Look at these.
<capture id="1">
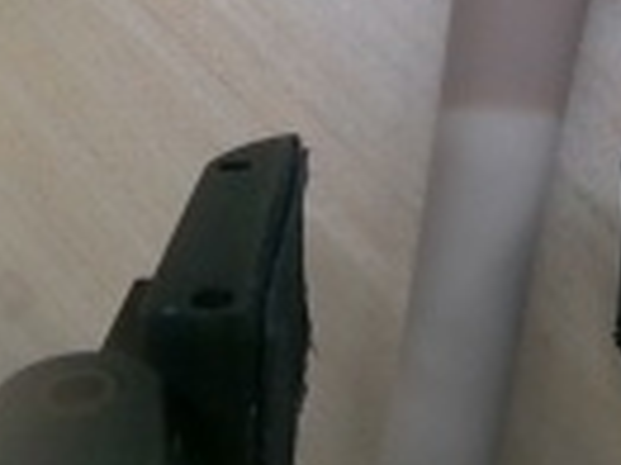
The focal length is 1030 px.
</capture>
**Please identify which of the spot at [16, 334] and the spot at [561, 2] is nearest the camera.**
The spot at [561, 2]

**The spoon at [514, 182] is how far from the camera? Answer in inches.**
4.4 in

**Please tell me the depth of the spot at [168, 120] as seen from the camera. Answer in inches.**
5.3 in

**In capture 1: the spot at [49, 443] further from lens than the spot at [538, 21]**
No

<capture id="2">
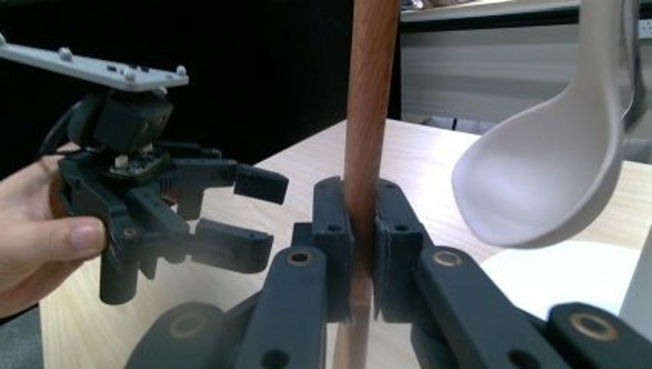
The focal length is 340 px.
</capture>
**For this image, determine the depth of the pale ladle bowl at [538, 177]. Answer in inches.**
6.5 in

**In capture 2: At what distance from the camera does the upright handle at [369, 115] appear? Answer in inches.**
3.2 in

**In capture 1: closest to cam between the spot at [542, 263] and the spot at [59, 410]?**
The spot at [59, 410]

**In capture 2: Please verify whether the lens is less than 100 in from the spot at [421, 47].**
Yes

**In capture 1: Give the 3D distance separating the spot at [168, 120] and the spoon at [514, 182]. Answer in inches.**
1.9 in

